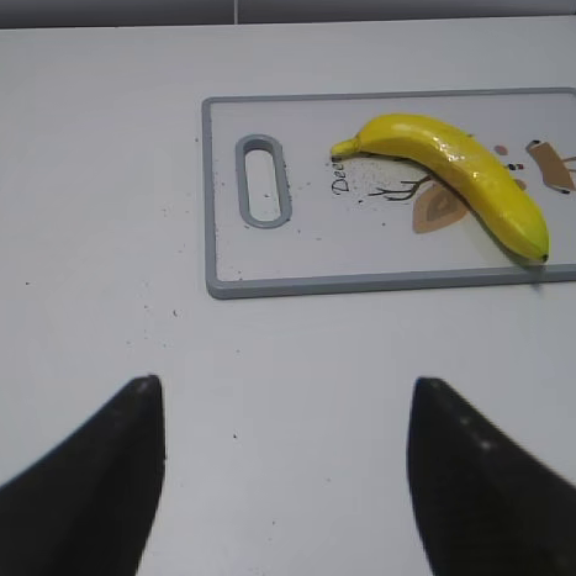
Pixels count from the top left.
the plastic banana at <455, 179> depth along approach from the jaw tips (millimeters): 362
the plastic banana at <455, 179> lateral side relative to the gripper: right
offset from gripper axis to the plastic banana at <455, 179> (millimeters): 137 to the right, then 38 down
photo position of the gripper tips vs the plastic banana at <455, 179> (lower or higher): lower
